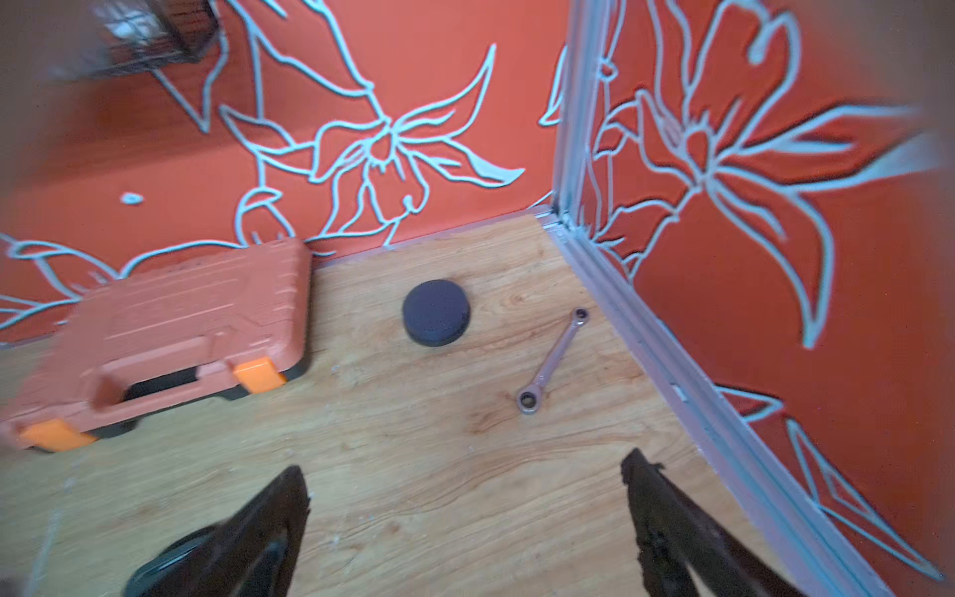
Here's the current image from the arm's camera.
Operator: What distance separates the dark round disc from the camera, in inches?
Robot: ~15.5 inches.
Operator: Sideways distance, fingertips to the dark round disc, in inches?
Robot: Left: 1.6 inches.
